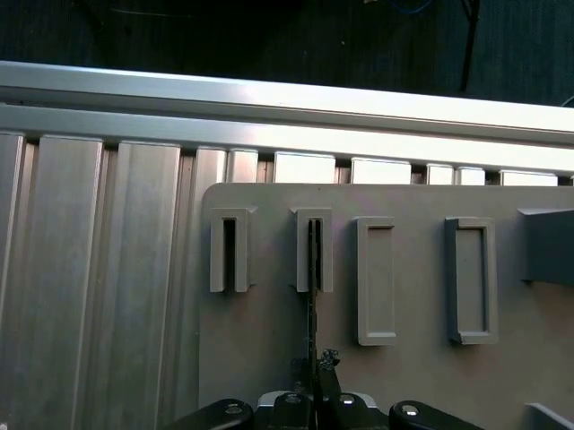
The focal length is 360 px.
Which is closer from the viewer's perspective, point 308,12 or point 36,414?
point 36,414

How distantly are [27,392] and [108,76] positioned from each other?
0.527 feet

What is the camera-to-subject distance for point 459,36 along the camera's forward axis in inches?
41.00

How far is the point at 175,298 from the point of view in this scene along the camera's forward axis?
0.575 ft

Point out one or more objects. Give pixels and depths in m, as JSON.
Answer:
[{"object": "tray", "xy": [252, 357], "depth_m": 0.170}, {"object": "slotted post", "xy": [325, 260], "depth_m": 0.149}, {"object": "worktop", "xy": [89, 270], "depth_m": 0.175}]

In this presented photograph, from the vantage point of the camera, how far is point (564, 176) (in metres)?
0.187

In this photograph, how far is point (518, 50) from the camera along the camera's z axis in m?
1.066

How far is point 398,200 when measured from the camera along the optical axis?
0.176 metres

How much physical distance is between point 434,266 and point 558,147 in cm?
9.8

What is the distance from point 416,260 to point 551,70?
49.32 inches

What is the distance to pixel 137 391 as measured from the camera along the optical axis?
0.172 m

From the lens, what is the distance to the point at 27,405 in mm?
170

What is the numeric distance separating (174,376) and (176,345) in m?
0.015

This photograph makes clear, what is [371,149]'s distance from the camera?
0.183m

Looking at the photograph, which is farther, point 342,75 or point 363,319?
point 342,75

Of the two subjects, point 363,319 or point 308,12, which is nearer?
point 363,319

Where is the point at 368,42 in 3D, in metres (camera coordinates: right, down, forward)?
(0.239, -0.514, 1.022)

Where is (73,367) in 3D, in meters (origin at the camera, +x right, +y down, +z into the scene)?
(-0.104, 0.072, 0.172)
